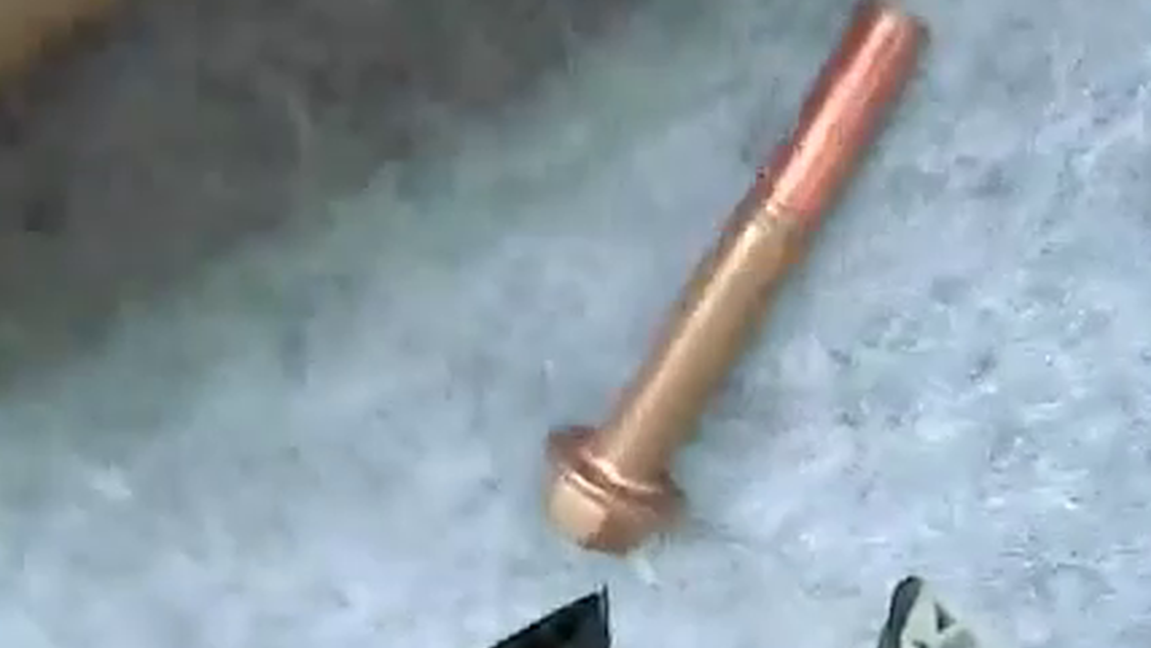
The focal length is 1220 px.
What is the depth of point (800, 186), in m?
0.132
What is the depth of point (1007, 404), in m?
0.147
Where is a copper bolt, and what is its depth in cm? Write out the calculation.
Position in the image: (738, 286)
Edge pixels: (578, 541), (872, 0)
Apparent size = √((872 - 578)² + (541 - 0)²) = 616 px
Actual size ≈ 7.0 cm
Distance = focal length × actual size / apparent size = 1220 × 7.0 / 616 = 13.9 cm
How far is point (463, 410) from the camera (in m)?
0.147
